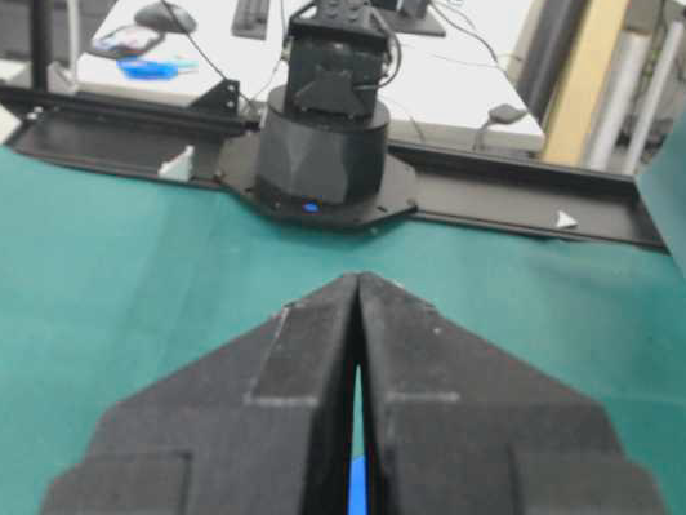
Has the surface at (353, 194) got more than 200 cm of space between it and the camera?
No

Determine whether the surface at (29, 365) is positioned farther from the camera than the surface at (597, 331).
No

Okay, the surface at (685, 465) versus the surface at (411, 84): which one's closer to the camera?
The surface at (685, 465)

